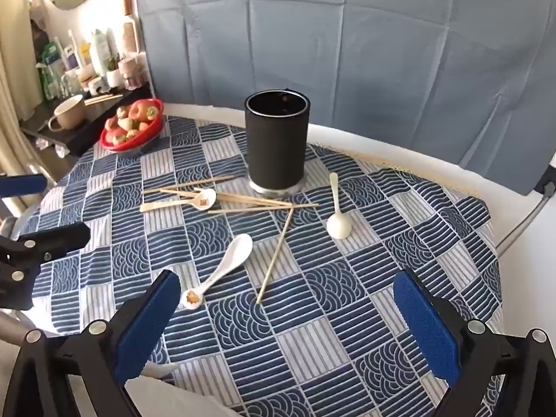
Moving the beige mug away from the photo's centre by pushing: which side is the pusher on, right or left?
Answer:
right
If you stood opposite the camera facing the lens, which side is the beige mug on, left or right?
Answer:
right
